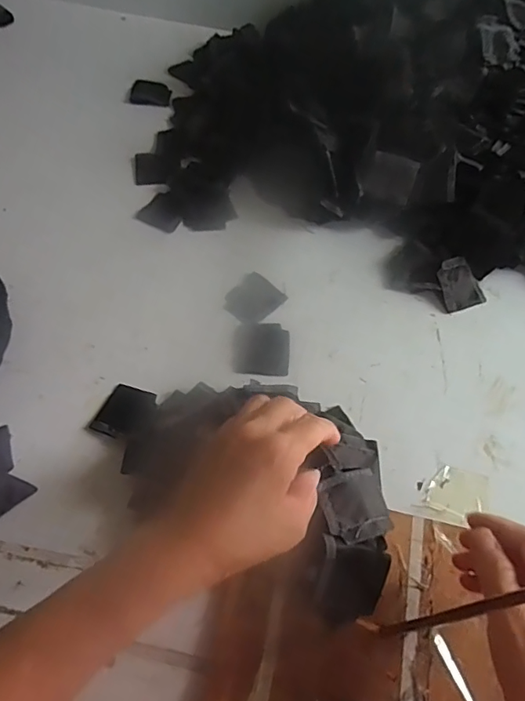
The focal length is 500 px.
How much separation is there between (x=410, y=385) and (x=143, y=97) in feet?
1.70

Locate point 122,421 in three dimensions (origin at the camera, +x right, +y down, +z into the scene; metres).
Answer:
(-0.122, 0.062, 0.440)

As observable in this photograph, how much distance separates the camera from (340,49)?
556mm

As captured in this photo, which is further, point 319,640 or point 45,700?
point 319,640

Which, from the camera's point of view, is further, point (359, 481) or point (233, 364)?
point (233, 364)

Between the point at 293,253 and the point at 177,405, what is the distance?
0.721 ft

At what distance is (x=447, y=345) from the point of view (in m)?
0.51

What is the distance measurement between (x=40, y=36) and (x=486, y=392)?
0.79 m

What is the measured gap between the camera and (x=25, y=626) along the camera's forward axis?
0.25m

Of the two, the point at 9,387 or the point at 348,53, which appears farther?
the point at 348,53

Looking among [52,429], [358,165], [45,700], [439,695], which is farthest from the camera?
[358,165]

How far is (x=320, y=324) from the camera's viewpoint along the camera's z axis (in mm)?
514

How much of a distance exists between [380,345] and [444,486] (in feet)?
0.48

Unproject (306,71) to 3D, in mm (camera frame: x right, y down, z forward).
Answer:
(50, -318, 573)

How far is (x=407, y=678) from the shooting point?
13.88 inches

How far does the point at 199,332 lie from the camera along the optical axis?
0.50m

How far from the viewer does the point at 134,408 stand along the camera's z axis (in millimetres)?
447

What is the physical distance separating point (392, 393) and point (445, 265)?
0.516 ft

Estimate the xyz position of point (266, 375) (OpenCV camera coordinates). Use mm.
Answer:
(3, 24, 469)

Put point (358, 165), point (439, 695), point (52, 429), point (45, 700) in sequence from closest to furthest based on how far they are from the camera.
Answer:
point (45, 700), point (439, 695), point (52, 429), point (358, 165)

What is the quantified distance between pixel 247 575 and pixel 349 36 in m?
0.55

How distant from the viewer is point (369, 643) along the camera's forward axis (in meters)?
0.36

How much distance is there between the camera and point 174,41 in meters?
0.79
